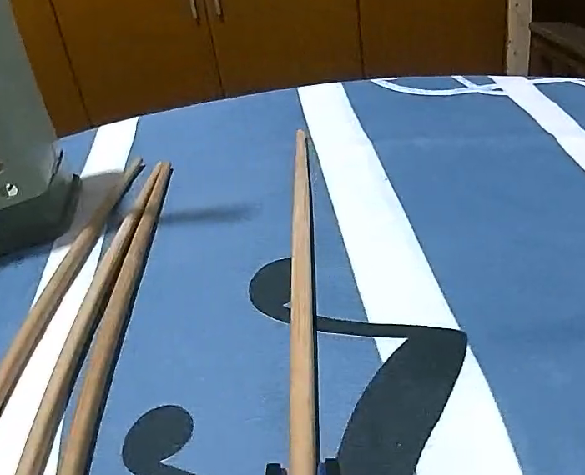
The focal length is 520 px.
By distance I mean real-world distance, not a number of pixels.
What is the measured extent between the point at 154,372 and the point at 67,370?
0.034 metres

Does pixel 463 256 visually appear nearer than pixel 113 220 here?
Yes

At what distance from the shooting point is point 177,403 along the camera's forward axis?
149 mm

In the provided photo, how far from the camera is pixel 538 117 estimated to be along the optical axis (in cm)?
28.2

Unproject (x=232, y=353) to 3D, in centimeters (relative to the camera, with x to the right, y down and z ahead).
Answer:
(-2.0, 3.7, 16.3)

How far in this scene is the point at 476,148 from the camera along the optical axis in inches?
9.96

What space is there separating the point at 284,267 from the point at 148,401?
0.072 meters

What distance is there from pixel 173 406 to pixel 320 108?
0.689 ft

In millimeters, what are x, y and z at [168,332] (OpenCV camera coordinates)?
(-43, 32, 174)

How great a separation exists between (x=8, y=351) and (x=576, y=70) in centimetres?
116.8

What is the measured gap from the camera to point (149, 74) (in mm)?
1318

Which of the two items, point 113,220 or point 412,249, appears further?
point 113,220

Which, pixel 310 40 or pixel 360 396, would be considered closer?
pixel 360 396

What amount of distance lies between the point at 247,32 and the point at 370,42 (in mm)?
327

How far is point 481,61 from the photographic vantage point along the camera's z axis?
1.374 metres

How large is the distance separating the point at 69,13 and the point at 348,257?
1300mm

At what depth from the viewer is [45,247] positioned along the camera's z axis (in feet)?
0.760

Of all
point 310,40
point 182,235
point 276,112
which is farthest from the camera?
point 310,40

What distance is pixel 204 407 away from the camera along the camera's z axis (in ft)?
0.482

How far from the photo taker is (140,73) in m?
1.313

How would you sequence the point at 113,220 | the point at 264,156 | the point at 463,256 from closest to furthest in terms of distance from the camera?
the point at 463,256 → the point at 113,220 → the point at 264,156

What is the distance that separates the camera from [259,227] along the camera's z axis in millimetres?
216

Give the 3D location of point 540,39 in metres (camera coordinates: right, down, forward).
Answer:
(0.588, -0.516, 1.097)
